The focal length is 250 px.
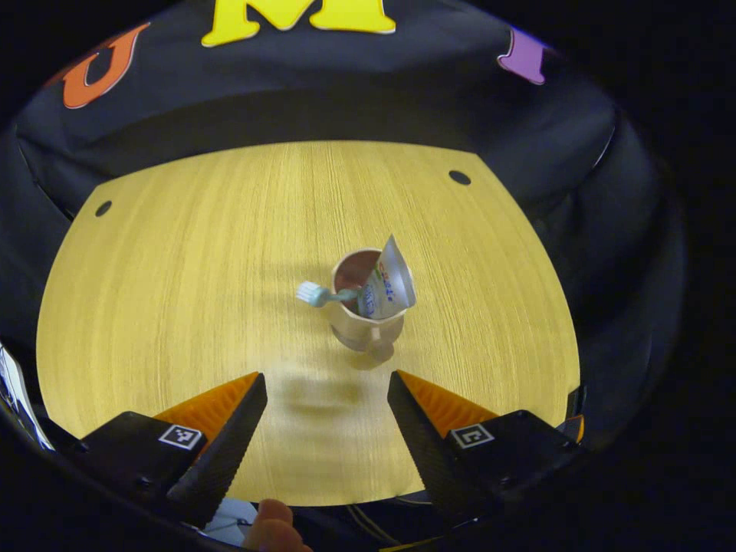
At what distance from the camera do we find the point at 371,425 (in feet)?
0.706

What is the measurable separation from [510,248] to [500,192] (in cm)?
16.2

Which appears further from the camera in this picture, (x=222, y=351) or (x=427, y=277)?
(x=427, y=277)

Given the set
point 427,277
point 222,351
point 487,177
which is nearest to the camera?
point 222,351

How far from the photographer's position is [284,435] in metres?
0.193

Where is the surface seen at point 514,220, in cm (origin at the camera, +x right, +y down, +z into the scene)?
(28.6, -12.0, 40.2)

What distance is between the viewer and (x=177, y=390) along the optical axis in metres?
0.191

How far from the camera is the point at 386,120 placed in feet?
1.249

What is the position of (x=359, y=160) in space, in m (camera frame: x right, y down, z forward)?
(-0.007, -0.238, 0.401)

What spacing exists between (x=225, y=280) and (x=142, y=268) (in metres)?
0.158

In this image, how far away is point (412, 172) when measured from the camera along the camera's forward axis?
40.5cm

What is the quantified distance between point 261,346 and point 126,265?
281 mm

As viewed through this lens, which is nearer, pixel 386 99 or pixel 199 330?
pixel 199 330

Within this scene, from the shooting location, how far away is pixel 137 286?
0.777ft

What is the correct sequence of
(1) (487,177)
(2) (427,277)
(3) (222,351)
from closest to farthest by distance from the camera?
(3) (222,351) < (2) (427,277) < (1) (487,177)

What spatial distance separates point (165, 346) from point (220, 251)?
16.4cm

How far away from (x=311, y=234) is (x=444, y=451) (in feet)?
0.997

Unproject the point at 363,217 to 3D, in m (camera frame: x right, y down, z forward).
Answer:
(-0.005, -0.095, 0.341)

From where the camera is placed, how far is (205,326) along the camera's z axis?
238mm

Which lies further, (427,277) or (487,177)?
(487,177)

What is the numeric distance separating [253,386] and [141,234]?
14.82 inches

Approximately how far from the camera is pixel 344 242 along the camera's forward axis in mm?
318

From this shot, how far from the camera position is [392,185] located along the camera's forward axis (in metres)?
0.381
